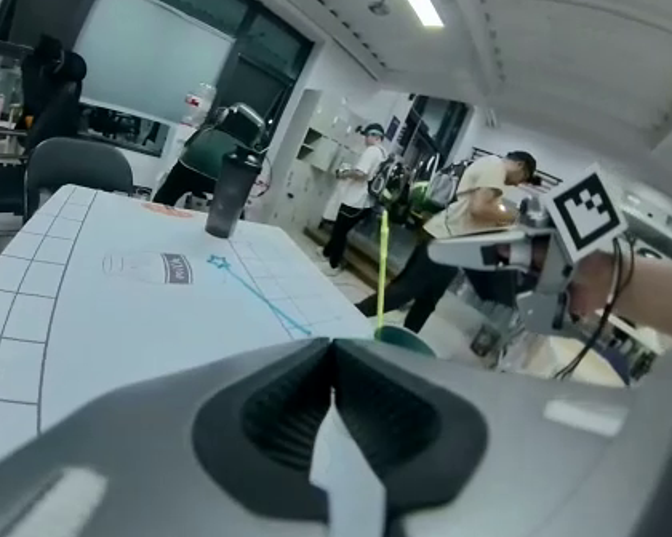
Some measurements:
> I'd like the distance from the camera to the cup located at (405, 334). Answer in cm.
27.0 centimeters.
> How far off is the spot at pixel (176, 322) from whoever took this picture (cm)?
28.1 centimeters.
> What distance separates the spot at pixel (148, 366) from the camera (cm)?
21.3 centimeters.
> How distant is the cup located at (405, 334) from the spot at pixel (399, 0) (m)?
2.935 meters.
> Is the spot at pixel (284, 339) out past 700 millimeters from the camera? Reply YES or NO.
NO.
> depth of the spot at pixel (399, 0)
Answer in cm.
143.0 centimeters.
